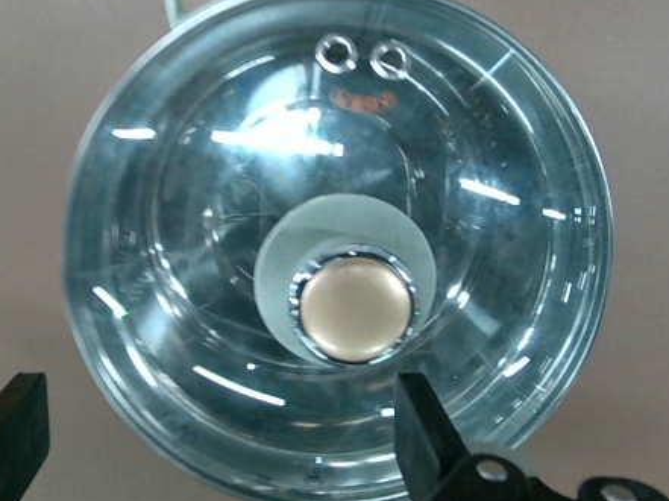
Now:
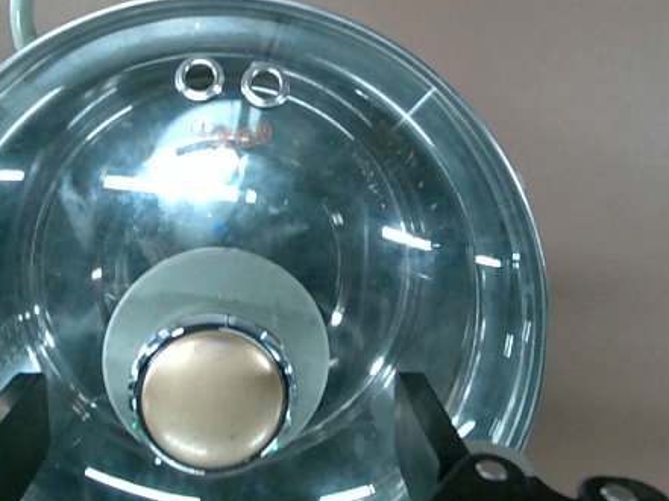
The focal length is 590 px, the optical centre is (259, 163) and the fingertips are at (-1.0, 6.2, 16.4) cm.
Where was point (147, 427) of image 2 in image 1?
[305, 330]
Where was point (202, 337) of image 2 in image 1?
[347, 262]
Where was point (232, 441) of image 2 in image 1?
[371, 340]
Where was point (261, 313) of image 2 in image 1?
[388, 246]
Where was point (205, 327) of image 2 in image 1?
[349, 255]
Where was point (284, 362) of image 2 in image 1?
[411, 282]
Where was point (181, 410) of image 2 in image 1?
[332, 318]
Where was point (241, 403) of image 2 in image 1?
[379, 312]
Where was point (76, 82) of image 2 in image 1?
[220, 51]
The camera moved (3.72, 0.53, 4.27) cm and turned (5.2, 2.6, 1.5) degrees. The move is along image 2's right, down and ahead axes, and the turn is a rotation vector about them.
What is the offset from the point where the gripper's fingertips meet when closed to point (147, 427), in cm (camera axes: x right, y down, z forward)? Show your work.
Match in image 1: (305, 330)
Lens distortion: small
Without the rotation = (305, 330) rotated by (-5.2, -2.6, -1.5) degrees = (284, 388)
Disparity in x = 284 - 147 = 137 px
Pixels from centre = 284 - 259 = 25 px
Depth = (focal length · move right - pixels from centre · move ahead) / disparity = (590 · 3.72 - 25 · 4.27) / 137 = (2194.8 - 106.75) / 137 = 2088.05 / 137 = 15.2 cm
Right of the camera = (x - centre x) · depth / focal length = (147 - 259) · 15.2 / 590 = -2.9 cm
Down from the camera = (y - centre y) · depth / focal length = (427 - 163) · 15.2 / 590 = 6.8 cm
Offset = (right, down, depth) - fingertips = (-2.9, 6.8, 15.2) - (-1.0, 6.2, 16.4) = (-1.9, 0.6, -1.2) cm
Is that point where the fingertips would close? yes
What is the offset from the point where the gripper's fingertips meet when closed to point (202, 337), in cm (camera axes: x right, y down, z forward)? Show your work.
Match in image 1: (347, 262)
Lens distortion: small
Without the rotation = (347, 262) rotated by (-5.2, -2.6, -1.5) degrees = (325, 315)
Disparity in x = 325 - 202 = 123 px
Pixels from centre = 325 - 259 = 66 px
Depth = (focal length · move right - pixels from centre · move ahead) / disparity = (590 · 3.72 - 66 · 4.27) / 123 = (2194.8 - 281.82) / 123 = 1912.98 / 123 = 15.6 cm
Right of the camera = (x - centre x) · depth / focal length = (202 - 259) · 15.6 / 590 = -1.5 cm
Down from the camera = (y - centre y) · depth / focal length = (337 - 163) · 15.6 / 590 = 4.6 cm
Offset = (right, down, depth) - fingertips = (-1.5, 4.6, 15.6) - (-1.0, 6.2, 16.4) = (-0.5, -1.6, -0.8) cm
Is that point where the fingertips would close? maybe
